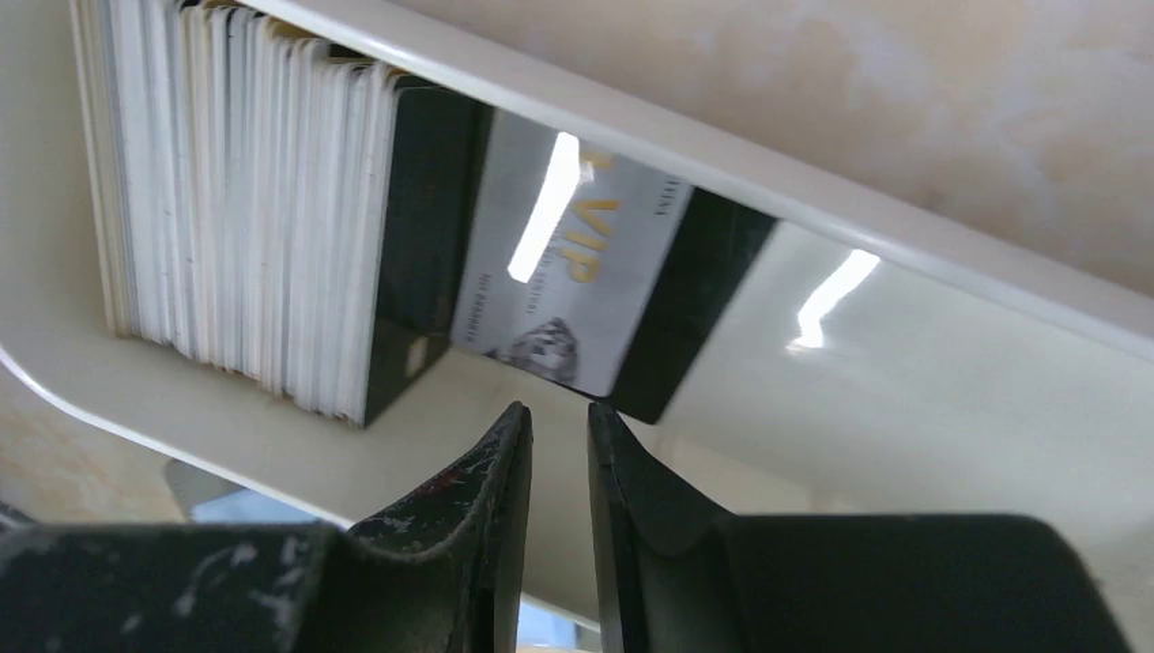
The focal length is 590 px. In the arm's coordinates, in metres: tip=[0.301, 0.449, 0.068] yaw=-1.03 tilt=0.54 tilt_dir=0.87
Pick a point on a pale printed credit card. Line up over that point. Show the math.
Pale printed credit card: pixel (550, 325)
Spot straight below the gripper: (588, 351)
Offset right in the image ≈ -0.011 m
Offset up in the image ≈ 0.008 m
Image right, in the arm's axes = (cos(yaw), sin(yaw)) = (cos(-1.03), sin(-1.03)) = (0.515, -0.857)
Image up, in the arm's axes = (-sin(yaw), cos(yaw)) = (0.857, 0.515)
Move = offset right × image right + offset up × image up = -0.011 × (0.515, -0.857) + 0.008 × (0.857, 0.515) = (0.001, 0.014) m
Target = tip + move = (0.301, 0.449) + (0.001, 0.014) = (0.302, 0.463) m
Distance to move = √(0.001² + 0.014²) = 0.014 m
Already lined up (within 0.02 m)? 0.014 < 0.02, so yes
